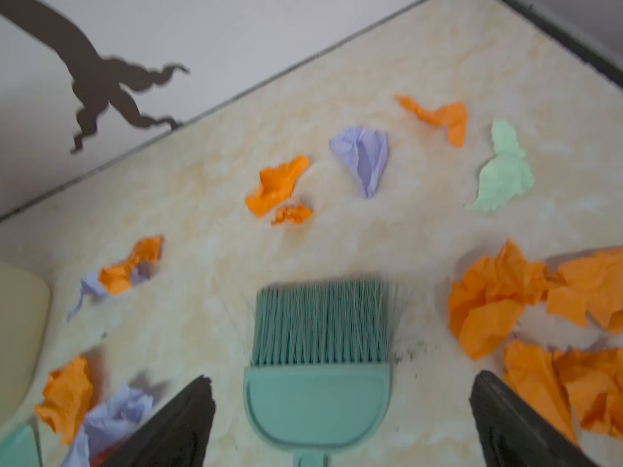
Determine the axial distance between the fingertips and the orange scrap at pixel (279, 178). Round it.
Roughly 0.24 m ahead of the tips.

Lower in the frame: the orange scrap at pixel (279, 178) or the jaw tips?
The jaw tips are lower in the frame.

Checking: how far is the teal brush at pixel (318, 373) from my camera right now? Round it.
It's roughly 0.22 m from the lens.

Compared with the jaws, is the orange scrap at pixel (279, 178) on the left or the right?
Left, as far as I can tell.

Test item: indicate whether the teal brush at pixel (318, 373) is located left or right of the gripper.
Easy: left.

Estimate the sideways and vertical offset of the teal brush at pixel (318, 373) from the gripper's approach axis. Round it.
The gripper should go 0.02 m to the left and 0.11 m down.

